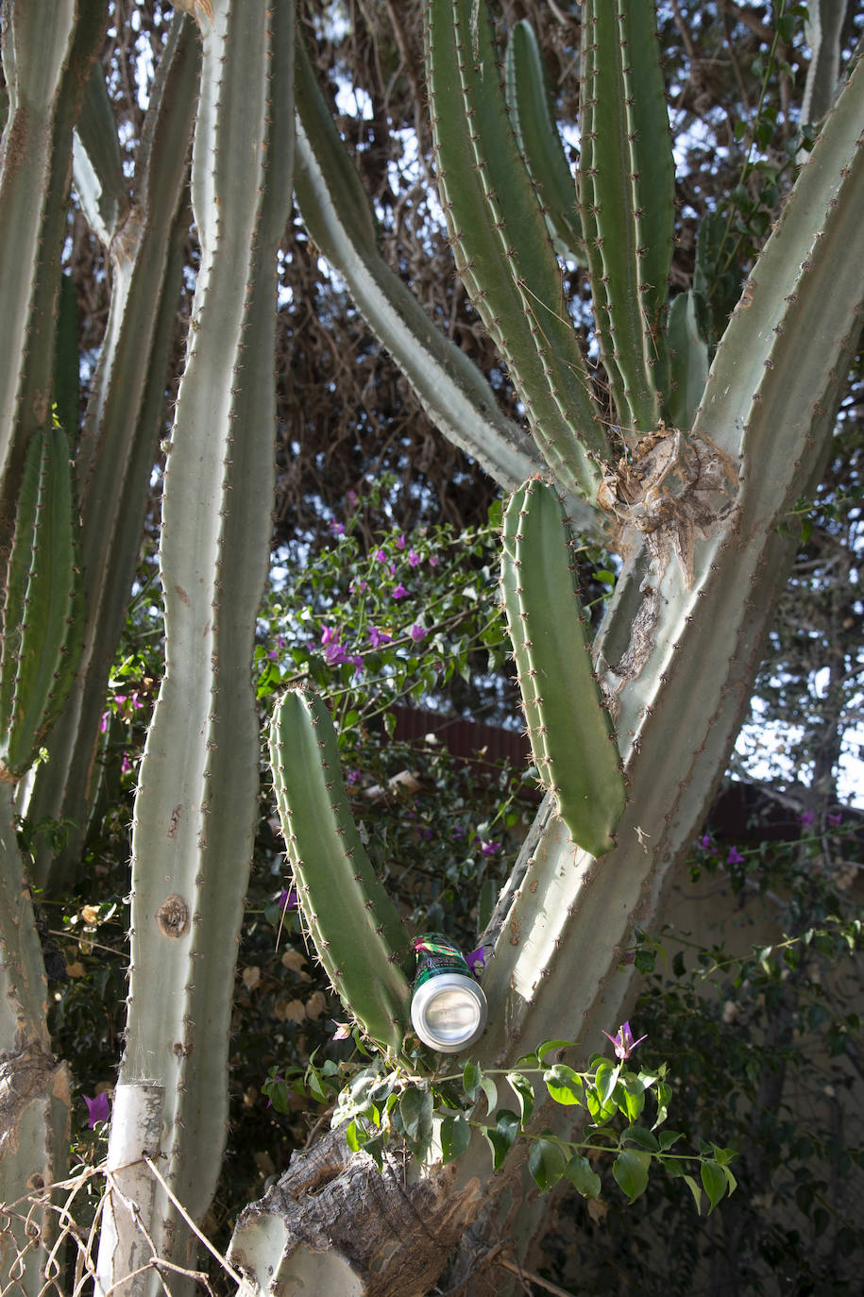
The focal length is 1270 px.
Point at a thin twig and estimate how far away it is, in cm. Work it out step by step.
Position in the image: (194, 1226)
Edges: (144, 1157), (239, 1283)
Size in the image = √((239 - 144)² + (1283 - 1157)²) = 158 px
Actual size ≈ 12.2 cm
Depth = focal length × actual size / size in the image = 1270 × 12.2 / 158 = 98.1 cm
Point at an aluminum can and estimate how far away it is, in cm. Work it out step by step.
Position in the image: (445, 996)
Edges: (432, 933), (457, 1052)
Size in the image = √((457 - 432)² + (1052 - 933)²) = 122 px
Actual size ≈ 9.8 cm
Depth = focal length × actual size / size in the image = 1270 × 9.8 / 122 = 102.0 cm
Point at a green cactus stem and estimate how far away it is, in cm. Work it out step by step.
Position in the image: (117, 410)
Edges: (59, 884), (176, 21)
Size in the image = √((176 - 59)² + (884 - 21)²) = 871 px
Actual size ≈ 108.0 cm
Depth = focal length × actual size / size in the image = 1270 × 108.0 / 871 = 157.5 cm
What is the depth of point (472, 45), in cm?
128.6
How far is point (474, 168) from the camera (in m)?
1.256
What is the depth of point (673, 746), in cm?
109.1
